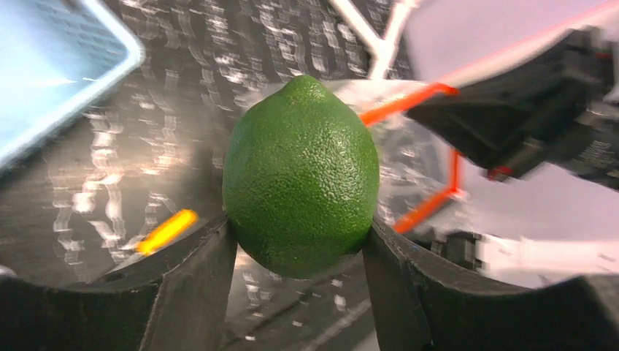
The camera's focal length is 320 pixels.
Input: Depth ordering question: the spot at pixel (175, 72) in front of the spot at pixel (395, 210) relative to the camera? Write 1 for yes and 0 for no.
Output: 1
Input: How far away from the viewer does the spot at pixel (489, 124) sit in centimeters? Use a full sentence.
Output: The range from the camera to the spot at pixel (489, 124) is 25.3 centimeters.
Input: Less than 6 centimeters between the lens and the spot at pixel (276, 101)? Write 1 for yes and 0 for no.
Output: 0
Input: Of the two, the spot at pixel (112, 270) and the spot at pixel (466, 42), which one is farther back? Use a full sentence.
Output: Comparing the spot at pixel (466, 42) and the spot at pixel (112, 270), the more distant object is the spot at pixel (466, 42).
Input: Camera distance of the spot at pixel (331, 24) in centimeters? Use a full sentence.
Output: Measured from the camera, the spot at pixel (331, 24) is 52.6 centimeters away.
